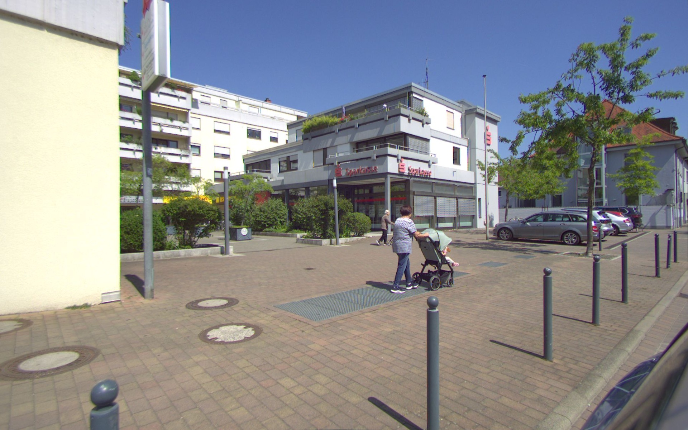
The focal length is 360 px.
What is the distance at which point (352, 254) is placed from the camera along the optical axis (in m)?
11.7

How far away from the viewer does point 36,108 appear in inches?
194

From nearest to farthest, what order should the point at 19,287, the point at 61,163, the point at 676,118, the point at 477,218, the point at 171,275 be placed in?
1. the point at 19,287
2. the point at 61,163
3. the point at 171,275
4. the point at 477,218
5. the point at 676,118

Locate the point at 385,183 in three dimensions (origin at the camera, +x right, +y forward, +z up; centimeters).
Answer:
(270, 2080, 156)

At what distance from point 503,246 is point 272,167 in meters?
23.0

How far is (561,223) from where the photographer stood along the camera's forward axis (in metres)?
15.8

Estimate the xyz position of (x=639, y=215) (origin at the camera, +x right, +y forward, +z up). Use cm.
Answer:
(2017, 2389, -33)

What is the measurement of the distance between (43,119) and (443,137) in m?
24.4

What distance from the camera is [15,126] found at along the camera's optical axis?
4.78m

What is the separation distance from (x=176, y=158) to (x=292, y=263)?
30.4 m

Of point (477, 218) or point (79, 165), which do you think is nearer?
point (79, 165)

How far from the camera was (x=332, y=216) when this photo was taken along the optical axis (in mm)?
17187

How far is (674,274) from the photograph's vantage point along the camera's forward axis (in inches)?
337

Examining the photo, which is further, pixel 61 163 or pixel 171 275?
pixel 171 275

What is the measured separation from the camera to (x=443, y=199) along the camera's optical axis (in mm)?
24795

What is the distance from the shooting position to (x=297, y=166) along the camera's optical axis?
30.0 meters

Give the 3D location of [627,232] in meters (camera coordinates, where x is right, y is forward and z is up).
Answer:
(19.17, 23.62, -1.34)

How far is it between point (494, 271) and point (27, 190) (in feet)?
29.9

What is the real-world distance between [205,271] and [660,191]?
127ft

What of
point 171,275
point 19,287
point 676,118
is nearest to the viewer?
point 19,287

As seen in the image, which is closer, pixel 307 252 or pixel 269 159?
pixel 307 252

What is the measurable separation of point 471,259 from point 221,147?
35380 millimetres

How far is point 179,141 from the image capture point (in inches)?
1461
